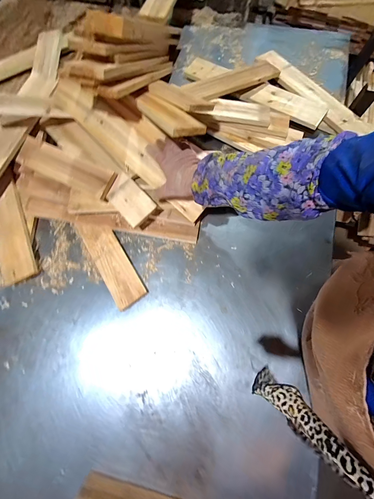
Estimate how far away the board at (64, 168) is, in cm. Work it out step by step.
Opposite edges: (20, 151), (105, 189)
Physical size ≈ 24.2 cm
Apparent size = √((105 - 20)² + (189 - 151)²) = 93 px
Focal length ≈ 230 px
Distance = focal length · physical size / apparent size = 230 · 24.2 / 93 = 59.8 cm
